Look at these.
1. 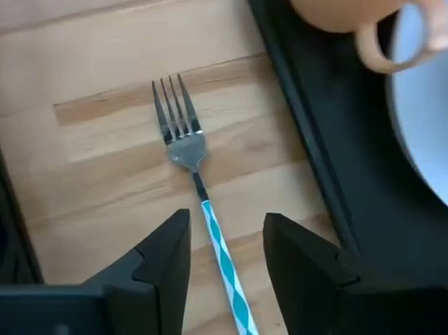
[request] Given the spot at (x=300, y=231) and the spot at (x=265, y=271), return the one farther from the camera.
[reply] The spot at (x=265, y=271)
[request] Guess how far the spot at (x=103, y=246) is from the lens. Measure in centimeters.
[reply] 22.6 centimeters
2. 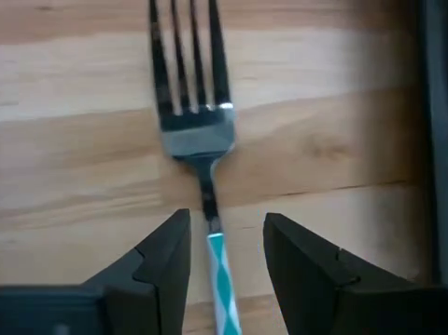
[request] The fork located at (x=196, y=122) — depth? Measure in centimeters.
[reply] 11.5 centimeters
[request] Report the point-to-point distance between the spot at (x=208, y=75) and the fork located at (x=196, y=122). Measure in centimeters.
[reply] 1.8 centimeters
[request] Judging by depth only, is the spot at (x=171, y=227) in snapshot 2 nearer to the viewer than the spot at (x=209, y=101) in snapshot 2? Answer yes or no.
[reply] Yes
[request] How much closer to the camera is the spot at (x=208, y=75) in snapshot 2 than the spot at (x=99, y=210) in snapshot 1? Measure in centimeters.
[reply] 10.9 centimeters
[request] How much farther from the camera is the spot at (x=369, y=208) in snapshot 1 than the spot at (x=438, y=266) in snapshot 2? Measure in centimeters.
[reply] 11.8 centimeters
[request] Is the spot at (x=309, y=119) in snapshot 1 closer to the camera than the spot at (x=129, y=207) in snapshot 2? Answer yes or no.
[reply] No
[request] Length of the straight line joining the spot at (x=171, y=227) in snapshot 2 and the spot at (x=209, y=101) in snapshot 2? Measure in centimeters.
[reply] 5.1 centimeters
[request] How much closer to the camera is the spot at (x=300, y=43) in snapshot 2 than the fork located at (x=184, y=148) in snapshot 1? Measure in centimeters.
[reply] 10.7 centimeters
